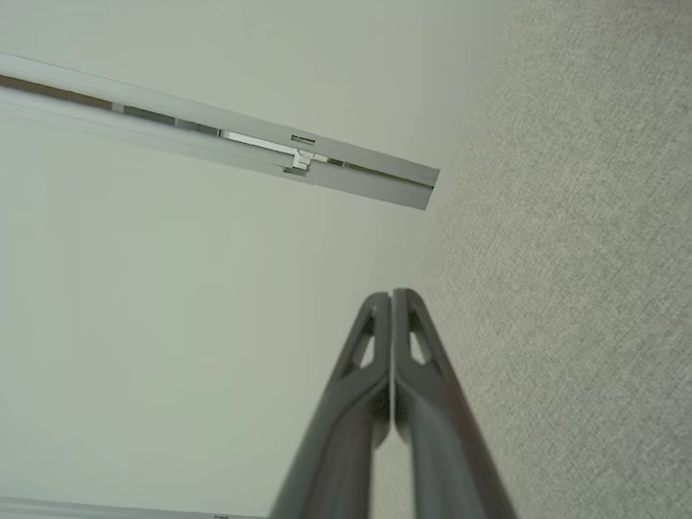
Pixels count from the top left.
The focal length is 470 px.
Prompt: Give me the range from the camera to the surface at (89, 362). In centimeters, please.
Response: The surface at (89, 362) sits about 94 centimeters away.

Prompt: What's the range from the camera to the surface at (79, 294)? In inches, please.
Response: Roughly 34 inches from the viewpoint.

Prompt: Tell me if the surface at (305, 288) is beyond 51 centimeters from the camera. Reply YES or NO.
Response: YES

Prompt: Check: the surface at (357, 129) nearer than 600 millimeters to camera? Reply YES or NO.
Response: NO

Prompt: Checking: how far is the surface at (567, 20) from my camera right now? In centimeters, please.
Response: 26 centimeters.

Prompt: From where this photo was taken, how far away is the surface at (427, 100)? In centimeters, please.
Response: Depth: 70 centimeters.

